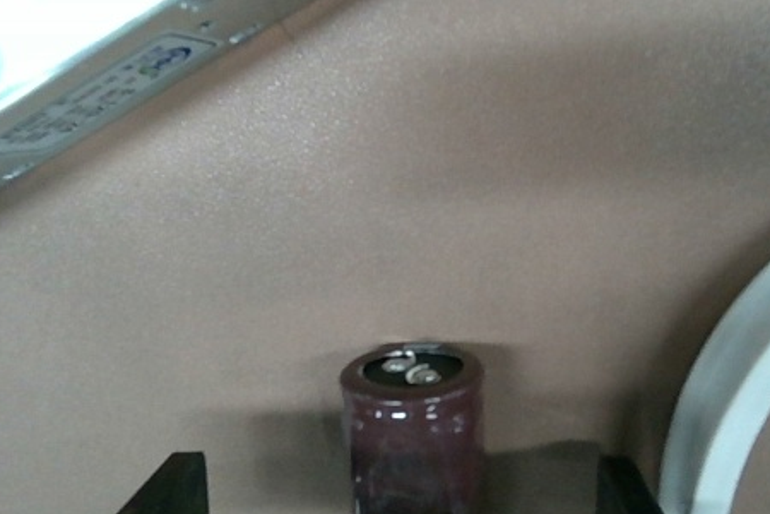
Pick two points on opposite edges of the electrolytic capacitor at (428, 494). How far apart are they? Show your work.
Actual size ≈ 2.7 cm
Endpoints: (354, 497), (484, 492)
Apparent size = sqrt((484 - 354)^2 + (497 - 492)^2) = 130 px
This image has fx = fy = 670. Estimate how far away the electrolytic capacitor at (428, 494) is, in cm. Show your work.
Depth = focal length * actual size / apparent size = 670 * 2.7 / 130 = 13.9 cm
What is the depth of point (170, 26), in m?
0.12
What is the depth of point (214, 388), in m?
0.16
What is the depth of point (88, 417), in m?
0.17
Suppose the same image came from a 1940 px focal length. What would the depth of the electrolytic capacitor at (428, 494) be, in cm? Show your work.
Depth = focal length * actual size / apparent size = 1940 * 2.7 / 130 = 40.3 cm
